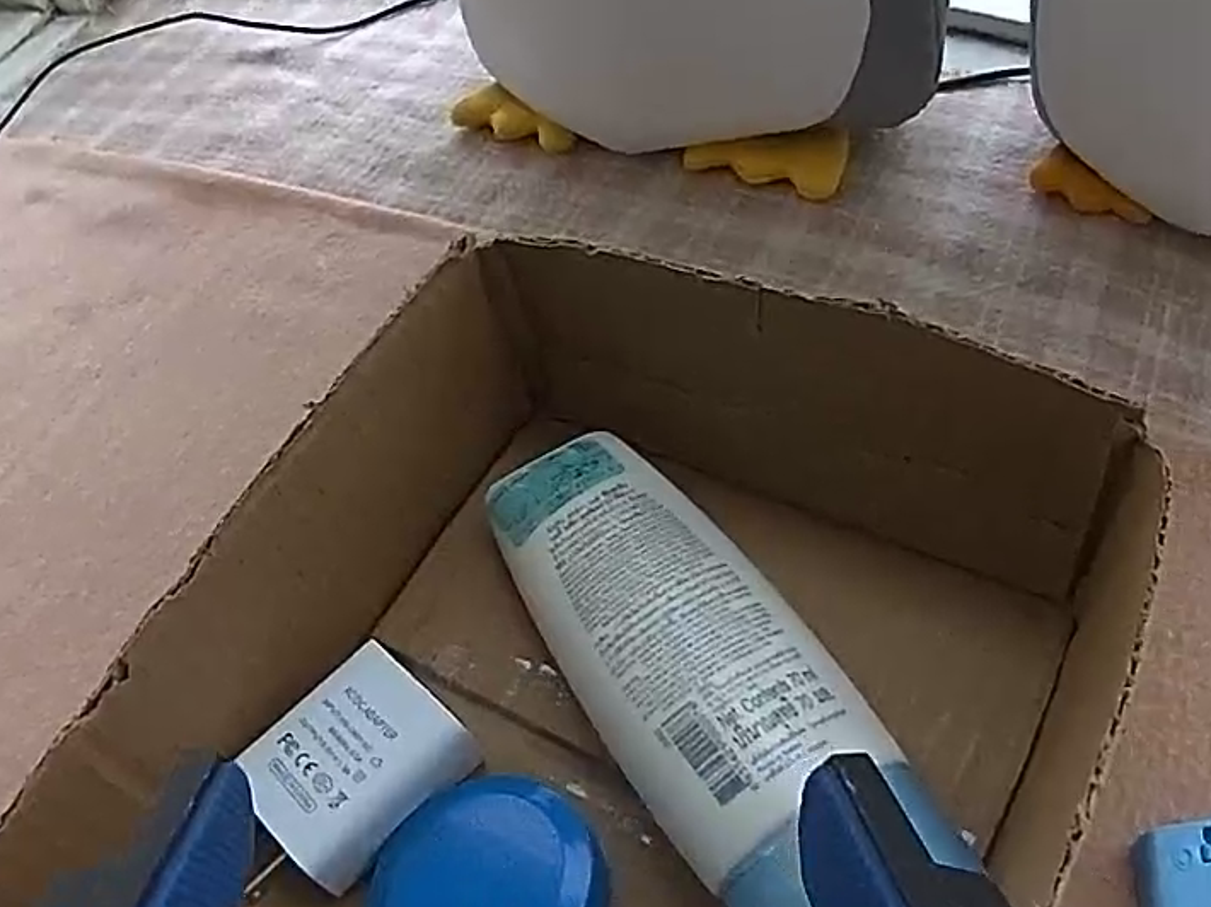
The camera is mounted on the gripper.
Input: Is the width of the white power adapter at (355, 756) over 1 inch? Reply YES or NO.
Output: YES
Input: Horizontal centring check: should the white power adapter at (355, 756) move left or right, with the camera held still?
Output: right
